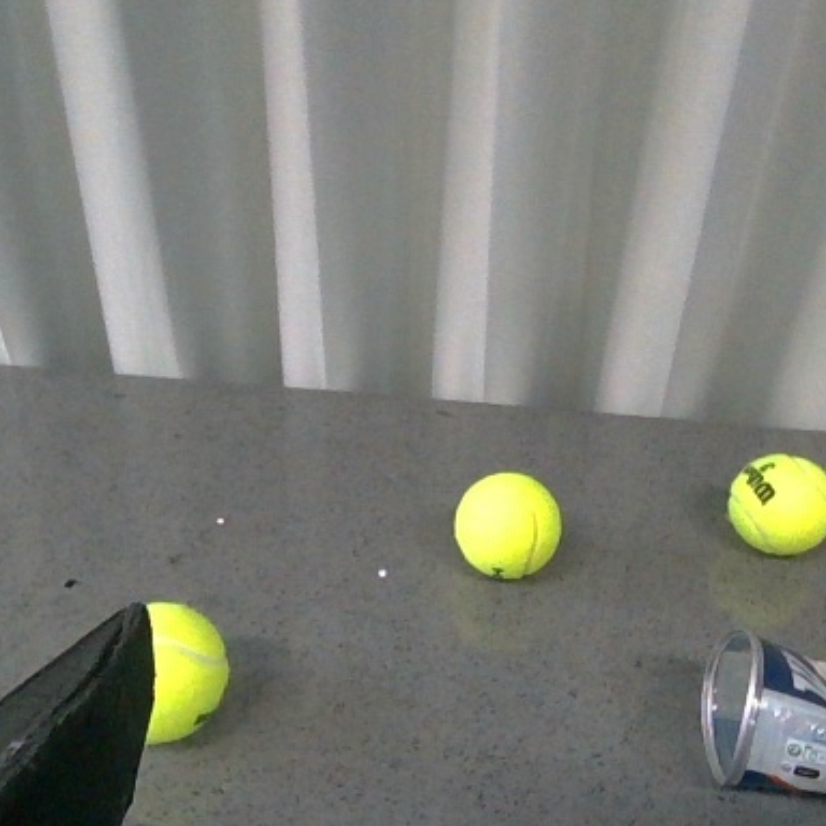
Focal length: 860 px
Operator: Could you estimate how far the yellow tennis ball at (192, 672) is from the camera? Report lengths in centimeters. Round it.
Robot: 41
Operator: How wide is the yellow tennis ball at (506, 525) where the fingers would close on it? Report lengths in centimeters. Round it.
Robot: 7
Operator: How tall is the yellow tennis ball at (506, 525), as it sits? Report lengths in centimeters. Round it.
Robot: 6
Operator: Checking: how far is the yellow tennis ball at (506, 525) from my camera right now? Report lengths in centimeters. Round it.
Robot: 52
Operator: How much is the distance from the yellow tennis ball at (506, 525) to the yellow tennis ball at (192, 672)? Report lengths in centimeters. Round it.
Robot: 21
